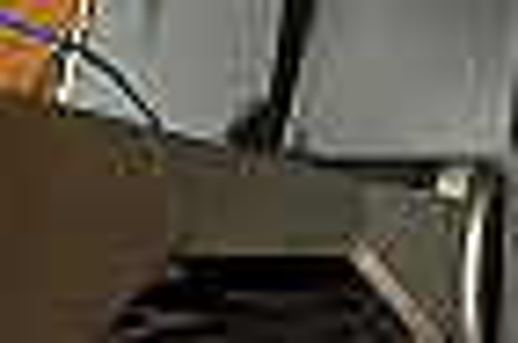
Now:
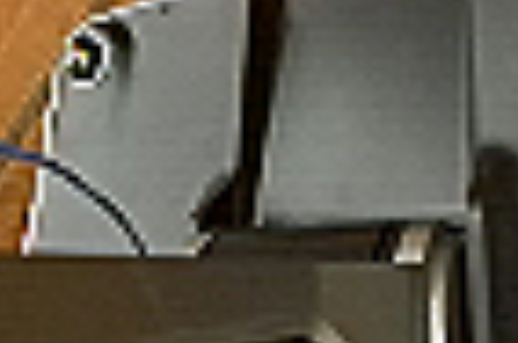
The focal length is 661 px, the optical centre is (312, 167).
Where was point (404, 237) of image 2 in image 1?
[446, 171]
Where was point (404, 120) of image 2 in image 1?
[448, 58]
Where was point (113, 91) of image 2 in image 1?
[147, 4]
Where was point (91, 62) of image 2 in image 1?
out of view
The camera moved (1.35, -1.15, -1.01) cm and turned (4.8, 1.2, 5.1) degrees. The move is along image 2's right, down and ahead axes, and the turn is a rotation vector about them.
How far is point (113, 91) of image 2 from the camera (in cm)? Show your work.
Match in image 1: (147, 4)
Lens distortion: small
Without the rotation = (147, 4) rotated by (-4.8, -1.2, -5.1) degrees = (124, 77)
Parallax in y = 77 - 91 = -14 px
Pixels from centre = 77 - 167 = -90 px
Depth = (focal length · move down - pixels from centre · move ahead) / parallax = (661 · (-1.15) - (-90) · (-1.01)) / (-14) = (-760.15 - 90.9) / (-14) = -851.05 / (-14) = 60.8 cm
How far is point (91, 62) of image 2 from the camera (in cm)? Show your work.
Match in image 1: out of view, so can't triangulate
Depth by eye ≈ 61.0 cm
